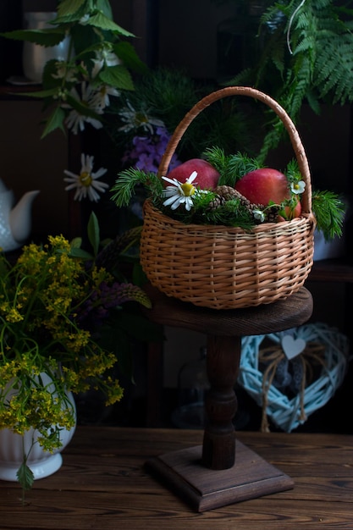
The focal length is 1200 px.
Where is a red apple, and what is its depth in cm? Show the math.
Position in the image: (264, 186)
Edges: (235, 184), (289, 189)
Apparent size = √((289 - 235)² + (189 - 184)²) = 54 px
Actual size ≈ 7.6 cm
Distance from the camera = focal length × actual size / apparent size = 1200 × 7.6 / 54 = 168.9 cm
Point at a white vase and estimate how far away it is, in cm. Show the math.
Position in the image: (38, 51)
Edges: (38, 82), (43, 12)
Apparent size = √((43 - 38)² + (82 - 12)²) = 70 px
Actual size ≈ 11.9 cm
Distance from the camera = focal length × actual size / apparent size = 1200 × 11.9 / 70 = 204.0 cm
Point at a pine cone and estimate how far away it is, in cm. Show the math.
Position in the image: (237, 195)
Edges: (217, 187), (261, 209)
Apparent size = √((261 - 217)² + (209 - 187)²) = 49 px
Actual size ≈ 7.0 cm
Distance from the camera = focal length × actual size / apparent size = 1200 × 7.0 / 49 = 171.4 cm
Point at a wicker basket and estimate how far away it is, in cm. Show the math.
Position in the image: (228, 247)
Edges: (201, 305), (283, 110)
Apparent size = √((283 - 201)² + (305 - 110)²) = 212 px
Actual size ≈ 29.7 cm
Distance from the camera = focal length × actual size / apparent size = 1200 × 29.7 / 212 = 168.1 cm
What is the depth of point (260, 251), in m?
1.676
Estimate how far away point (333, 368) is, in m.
2.139
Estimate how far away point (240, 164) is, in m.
1.758
